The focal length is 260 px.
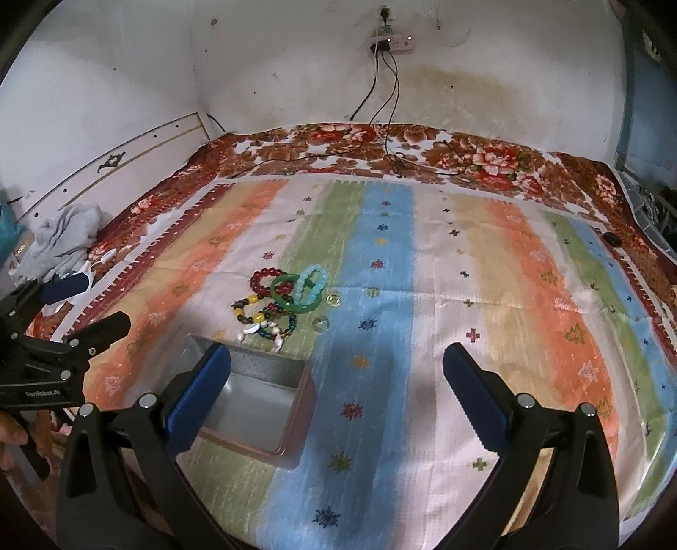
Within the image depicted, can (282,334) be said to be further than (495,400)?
Yes

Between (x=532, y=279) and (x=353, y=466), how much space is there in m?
0.411

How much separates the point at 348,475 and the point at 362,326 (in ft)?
0.612

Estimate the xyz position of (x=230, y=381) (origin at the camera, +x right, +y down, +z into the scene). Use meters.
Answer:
(-0.128, 0.128, 0.270)

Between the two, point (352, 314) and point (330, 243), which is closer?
point (352, 314)

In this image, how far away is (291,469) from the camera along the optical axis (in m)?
0.195

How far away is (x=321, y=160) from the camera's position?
0.831 m

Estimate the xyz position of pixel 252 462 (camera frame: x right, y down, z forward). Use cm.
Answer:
(-8.6, 18.9, 19.9)

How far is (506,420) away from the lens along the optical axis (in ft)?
0.187

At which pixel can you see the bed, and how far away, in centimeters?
(529, 270), 38.5 centimeters

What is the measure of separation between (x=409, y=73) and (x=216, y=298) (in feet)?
3.440

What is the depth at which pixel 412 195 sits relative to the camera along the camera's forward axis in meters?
0.616

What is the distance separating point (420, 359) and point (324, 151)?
0.818m

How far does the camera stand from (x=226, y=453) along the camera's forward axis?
20.4 centimetres

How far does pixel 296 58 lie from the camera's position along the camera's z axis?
837 millimetres

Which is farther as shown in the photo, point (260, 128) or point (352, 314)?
point (260, 128)

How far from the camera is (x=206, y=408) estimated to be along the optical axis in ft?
0.261

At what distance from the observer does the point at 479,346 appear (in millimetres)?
291
